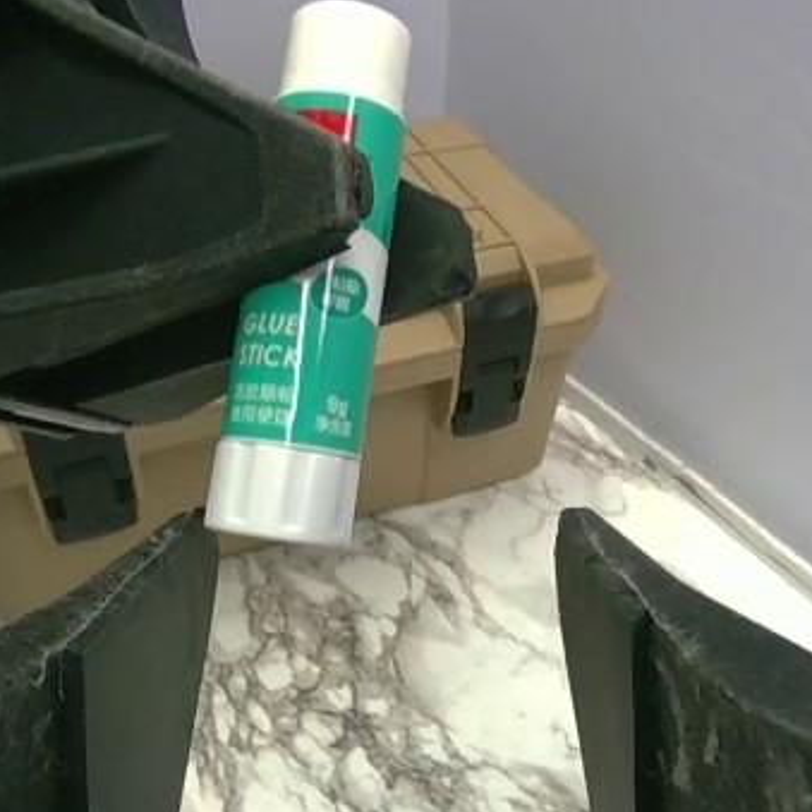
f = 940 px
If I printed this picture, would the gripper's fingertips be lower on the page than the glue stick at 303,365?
yes

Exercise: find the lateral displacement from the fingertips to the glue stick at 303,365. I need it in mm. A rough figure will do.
9 mm left

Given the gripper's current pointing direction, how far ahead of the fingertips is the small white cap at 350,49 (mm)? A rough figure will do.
37 mm

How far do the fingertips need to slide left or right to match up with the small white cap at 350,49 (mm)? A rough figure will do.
3 mm left

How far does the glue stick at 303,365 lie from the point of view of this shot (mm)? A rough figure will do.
121 mm

